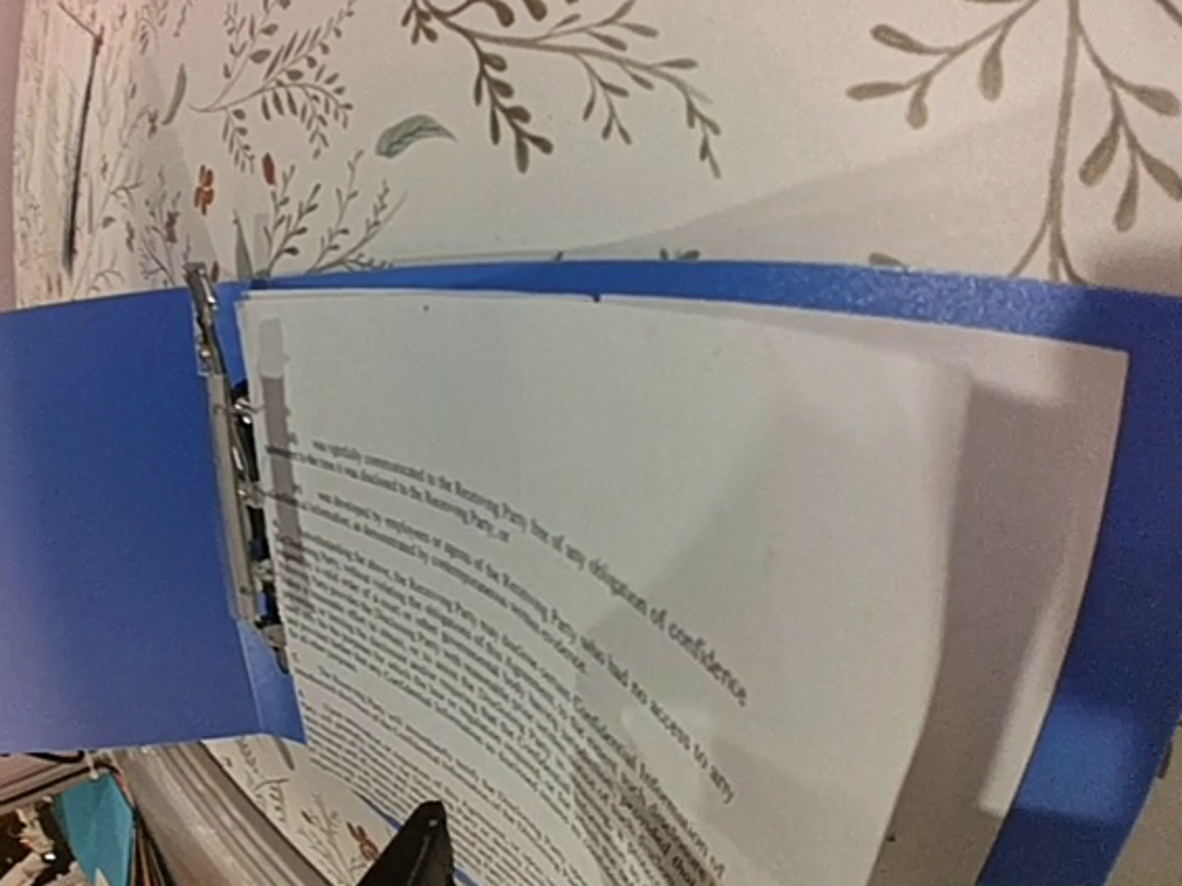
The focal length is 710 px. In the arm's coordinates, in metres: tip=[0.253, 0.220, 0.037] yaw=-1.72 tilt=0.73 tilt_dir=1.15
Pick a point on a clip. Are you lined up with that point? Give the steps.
Clip: at (253, 599)
Going straight down, the gripper lands at: (688, 747)
Error right in the image ≈ -0.139 m
Error up in the image ≈ -0.010 m, ignoring height (the point only appears above the landing spot because of the viewpoint)
Image right, in the arm's axes = (cos(yaw), sin(yaw)) = (cos(-1.72), sin(-1.72)) = (-0.149, -0.989)
Image up, in the arm's axes = (-sin(yaw), cos(yaw)) = (0.989, -0.149)
Move = error right × image right + error up × image up = -0.139 × (-0.149, -0.989) + (-0.010) × (0.989, -0.149) = (0.011, 0.139) m
Target = tip + move = (0.253, 0.220) + (0.011, 0.139) = (0.264, 0.359) m
Distance to move = √(0.011² + 0.139²) = 0.139 m
Lined up (within 0.02 m)? 0.139 ≥ 0.02, so no
